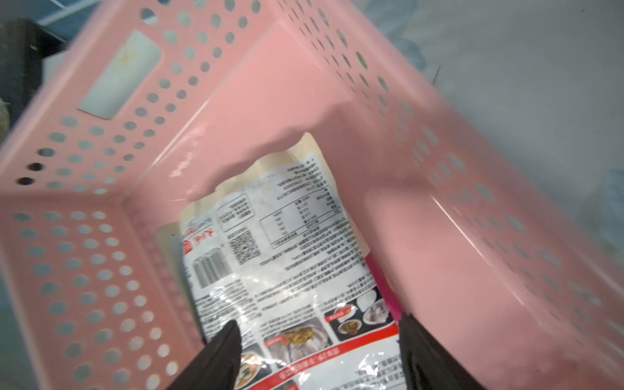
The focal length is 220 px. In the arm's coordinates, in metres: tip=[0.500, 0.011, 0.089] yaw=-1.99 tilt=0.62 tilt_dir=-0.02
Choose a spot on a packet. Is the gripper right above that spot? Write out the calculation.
Packet: pixel (287, 243)
Where the gripper would land: (337, 291)
Gap right in the picture ≈ -0.033 m
Gap up in the picture ≈ 0.029 m
Picture right, in the arm's axes = (cos(yaw), sin(yaw)) = (cos(-1.99), sin(-1.99)) = (-0.407, -0.913)
Picture up, in the arm's axes = (-sin(yaw), cos(yaw)) = (0.913, -0.407)
Move = gap right × picture right + gap up × picture up = -0.033 × (-0.407, -0.913) + 0.029 × (0.913, -0.407) = (0.040, 0.018) m
New position = tip + move = (0.500, 0.011) + (0.040, 0.018) = (0.540, 0.029) m
Distance to move = √(0.040² + 0.018²) = 0.044 m
Lined up (within 0.02 m)? 0.044 ≥ 0.02, so no
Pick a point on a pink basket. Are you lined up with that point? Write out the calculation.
Pink basket: pixel (101, 270)
Where the gripper would land: (337, 291)
Gap right in the picture ≈ -0.198 m
Gap up in the picture ≈ 0.004 m
Picture right, in the arm's axes = (cos(yaw), sin(yaw)) = (cos(-1.99), sin(-1.99)) = (-0.407, -0.913)
Picture up, in the arm's axes = (-sin(yaw), cos(yaw)) = (0.913, -0.407)
Move = gap right × picture right + gap up × picture up = -0.198 × (-0.407, -0.913) + 0.004 × (0.913, -0.407) = (0.084, 0.179) m
New position = tip + move = (0.500, 0.011) + (0.084, 0.179) = (0.584, 0.190) m
Distance to move = √(0.084² + 0.179²) = 0.198 m
Lined up (within 0.02 m)? 0.198 ≥ 0.02, so no
